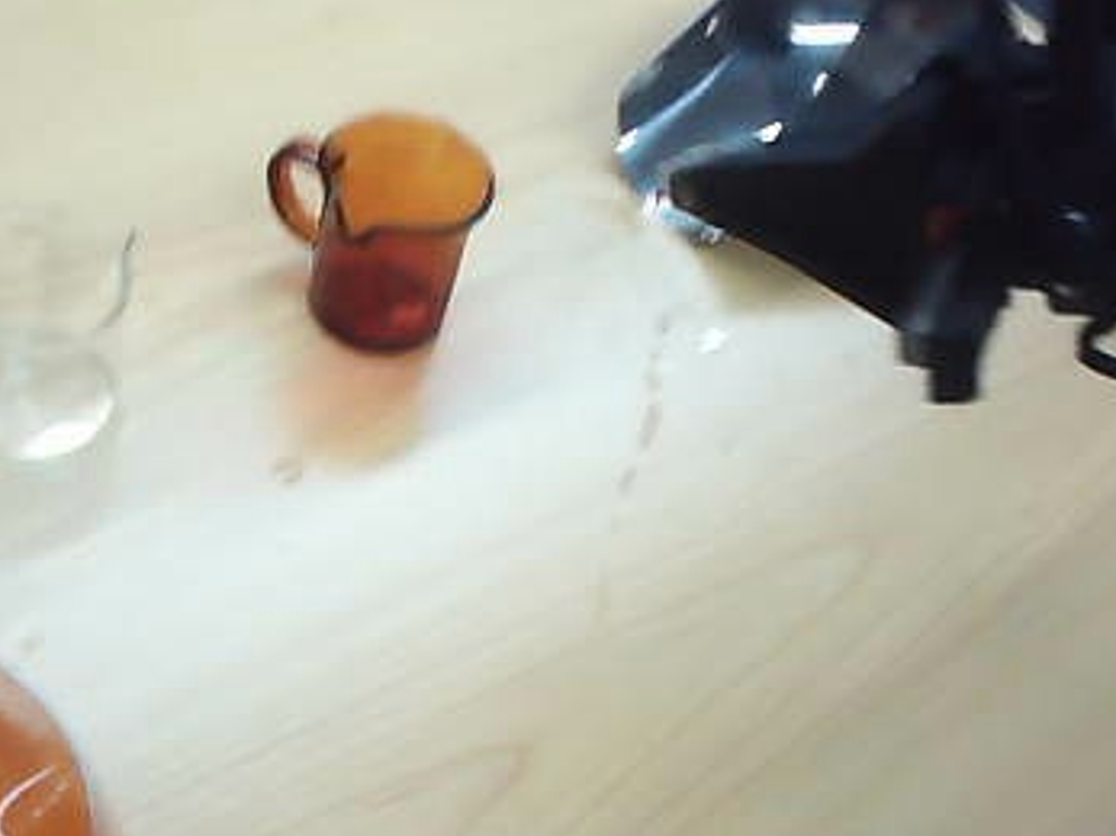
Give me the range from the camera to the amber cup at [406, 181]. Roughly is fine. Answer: 49 centimetres
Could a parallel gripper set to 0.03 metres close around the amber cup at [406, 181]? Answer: No
